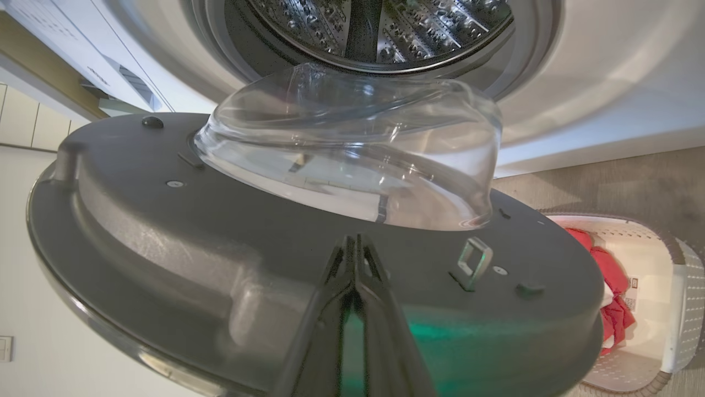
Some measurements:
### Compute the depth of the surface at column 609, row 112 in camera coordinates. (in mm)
323 millimeters.

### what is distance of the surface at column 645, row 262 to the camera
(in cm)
40.1 centimeters.

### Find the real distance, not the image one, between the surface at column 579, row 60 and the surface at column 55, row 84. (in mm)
657 millimeters.

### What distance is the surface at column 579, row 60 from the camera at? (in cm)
25.9 centimeters.

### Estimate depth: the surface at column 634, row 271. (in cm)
40.1 centimeters.

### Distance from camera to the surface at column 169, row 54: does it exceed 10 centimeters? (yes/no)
Yes.

